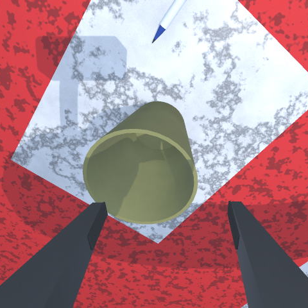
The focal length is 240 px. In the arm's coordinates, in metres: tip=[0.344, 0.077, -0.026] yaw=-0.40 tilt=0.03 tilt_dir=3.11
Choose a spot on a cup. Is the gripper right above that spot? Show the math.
Cup: at (144, 167)
Going straight down, the gripper lands at: (175, 145)
Offset right in the image ≈ -0.042 m
Offset up in the image ≈ -0.061 m
Image right, in the arm's axes = (cos(yaw), sin(yaw)) = (cos(-0.40), sin(-0.40)) = (0.921, -0.389)
Image up, in the arm's axes = (-sin(yaw), cos(yaw)) = (0.389, 0.921)
Move = offset right · image right + offset up · image up = -0.042 · (0.921, -0.389) + (-0.061) · (0.389, 0.921) = (-0.062, -0.040) m
Goal = tip + move = (0.344, 0.077) + (-0.062, -0.040) = (0.282, 0.037) m
Length of the move = √((-0.062)² + (-0.040)²) = 0.074 m
Lined up (within 0.02 m)? 0.074 ≥ 0.02, so no
